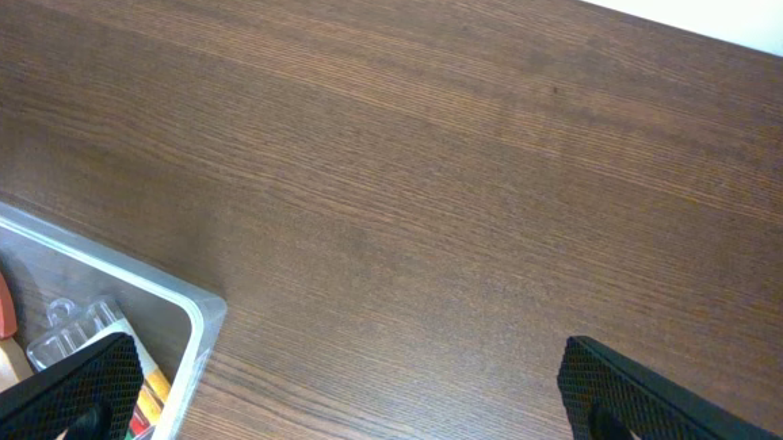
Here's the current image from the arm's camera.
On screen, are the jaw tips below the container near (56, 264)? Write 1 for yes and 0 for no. 1.
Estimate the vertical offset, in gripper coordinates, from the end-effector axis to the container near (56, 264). 138 mm down.
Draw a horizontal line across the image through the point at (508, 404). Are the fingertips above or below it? Above.
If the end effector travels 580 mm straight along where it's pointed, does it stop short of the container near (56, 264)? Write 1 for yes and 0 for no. 0
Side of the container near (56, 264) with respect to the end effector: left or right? Left.
